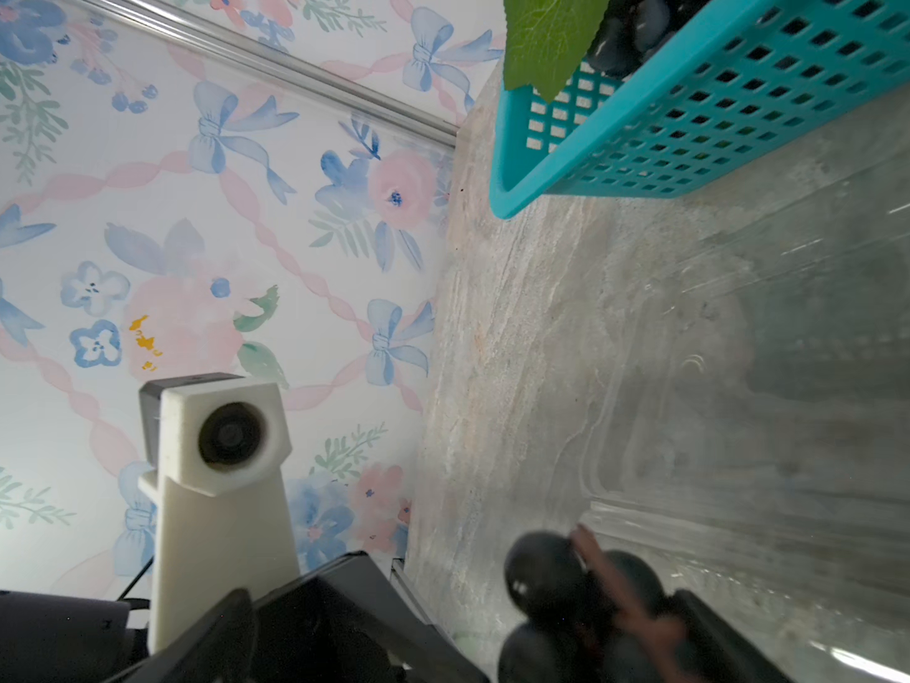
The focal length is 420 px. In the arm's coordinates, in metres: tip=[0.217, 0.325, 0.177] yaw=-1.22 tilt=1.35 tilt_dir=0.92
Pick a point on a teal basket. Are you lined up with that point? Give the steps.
Teal basket: at (767, 66)
Going straight down, the gripper lands at: (900, 618)
Gap right in the image ≈ 0.063 m, after correcting for the viewing angle (in raw pixels, the point is left of the landing spot)
Gap up in the image ≈ 0.157 m
Image right, in the arm's axes = (cos(yaw), sin(yaw)) = (cos(-1.22), sin(-1.22)) = (0.344, -0.939)
Image up, in the arm's axes = (-sin(yaw), cos(yaw)) = (0.939, 0.344)
Move = gap right * image right + gap up * image up = 0.063 * (0.344, -0.939) + 0.157 * (0.939, 0.344) = (0.169, -0.005) m
Goal = tip + move = (0.217, 0.325) + (0.169, -0.005) = (0.386, 0.320) m
Length of the move = sqrt(0.169^2 + (-0.005)^2) = 0.169 m
Lined up (within 0.02 m)? 0.169 >= 0.02, so no
